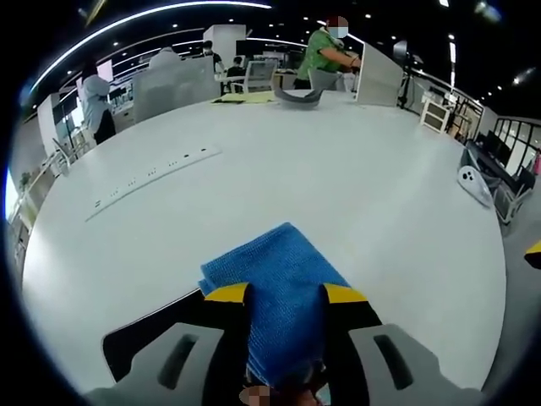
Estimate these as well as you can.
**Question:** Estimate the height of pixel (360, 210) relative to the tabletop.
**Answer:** Its height is 0.0 centimeters.

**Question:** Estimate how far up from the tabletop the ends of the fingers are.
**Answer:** The drop is 2.1 centimeters.

